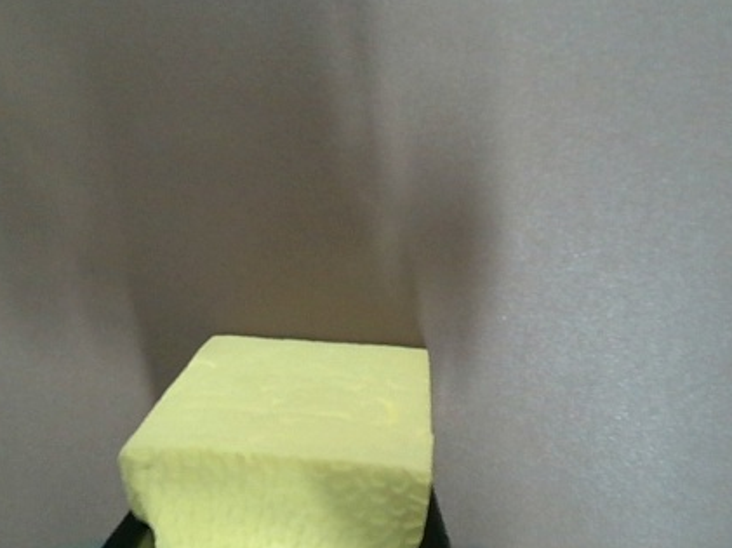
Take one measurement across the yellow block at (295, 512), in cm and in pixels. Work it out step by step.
Physical size ≈ 5.4 cm
Edge pixels: (134, 512), (425, 512)
Size in pixels = 425 - 134 = 291 px
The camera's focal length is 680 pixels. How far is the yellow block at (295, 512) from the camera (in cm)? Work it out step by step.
Depth = focal length × physical size / size in pixels = 680 × 5.4 / 291 = 12.6 cm
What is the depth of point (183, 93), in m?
0.164
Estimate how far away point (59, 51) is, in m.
0.165
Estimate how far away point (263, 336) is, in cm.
18.1
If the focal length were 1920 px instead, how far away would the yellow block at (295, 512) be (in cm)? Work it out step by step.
Depth = focal length × physical size / size in pixels = 1920 × 5.4 / 291 = 35.6 cm
